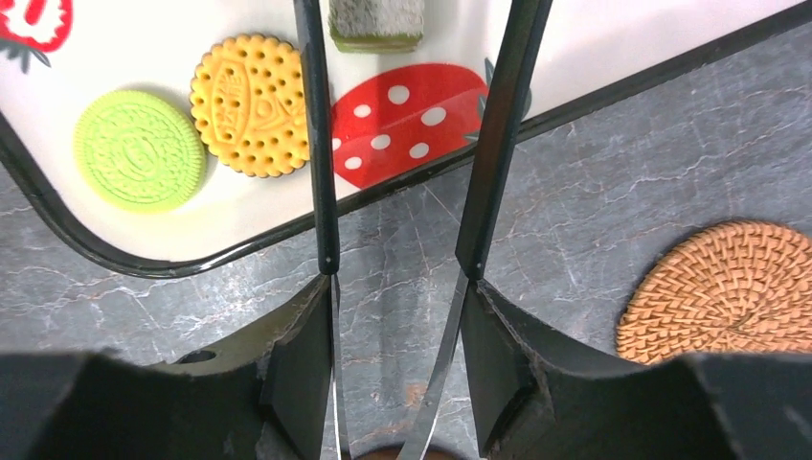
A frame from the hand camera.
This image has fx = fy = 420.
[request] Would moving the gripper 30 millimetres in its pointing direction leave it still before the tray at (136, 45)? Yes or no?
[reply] yes
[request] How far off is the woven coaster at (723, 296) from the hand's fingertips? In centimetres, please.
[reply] 14.8 centimetres
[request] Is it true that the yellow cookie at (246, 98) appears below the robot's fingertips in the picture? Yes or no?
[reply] no
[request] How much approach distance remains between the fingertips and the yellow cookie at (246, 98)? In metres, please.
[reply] 0.047 metres
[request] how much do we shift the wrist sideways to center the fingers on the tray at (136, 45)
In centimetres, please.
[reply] left: 9.3 centimetres
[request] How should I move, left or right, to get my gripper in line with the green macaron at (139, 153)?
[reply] left
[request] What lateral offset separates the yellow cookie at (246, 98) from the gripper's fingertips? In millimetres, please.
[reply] left: 54 millimetres
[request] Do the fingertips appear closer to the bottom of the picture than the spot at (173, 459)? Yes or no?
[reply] no
